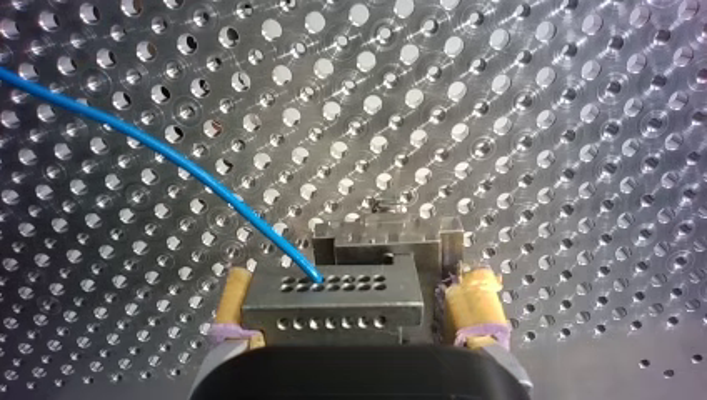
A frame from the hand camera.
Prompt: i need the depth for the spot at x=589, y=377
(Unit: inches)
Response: 13.4 inches

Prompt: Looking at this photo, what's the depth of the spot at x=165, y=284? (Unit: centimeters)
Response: 31.2 centimeters

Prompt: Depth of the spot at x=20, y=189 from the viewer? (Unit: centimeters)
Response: 28.4 centimeters

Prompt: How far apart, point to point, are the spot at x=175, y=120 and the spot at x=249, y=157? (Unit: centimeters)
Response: 4.2 centimeters

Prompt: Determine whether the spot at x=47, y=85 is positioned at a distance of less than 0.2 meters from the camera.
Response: no

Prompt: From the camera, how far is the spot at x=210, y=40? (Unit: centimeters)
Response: 24.8 centimeters

